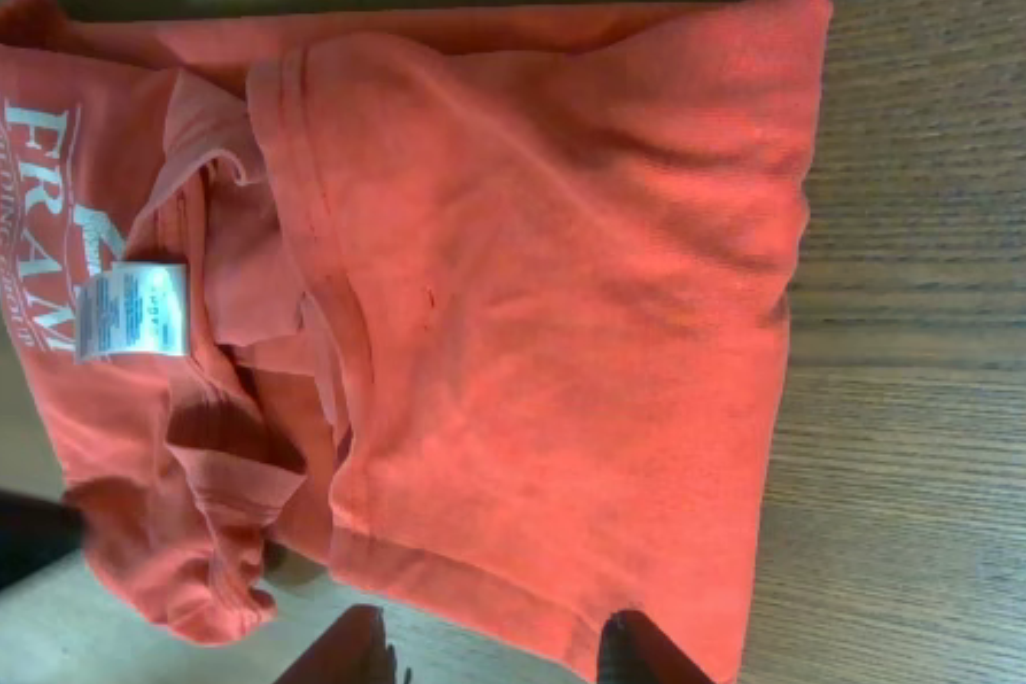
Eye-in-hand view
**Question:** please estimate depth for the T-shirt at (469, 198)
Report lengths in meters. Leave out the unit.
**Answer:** 0.193

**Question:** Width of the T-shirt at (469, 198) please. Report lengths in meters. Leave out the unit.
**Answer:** 0.190

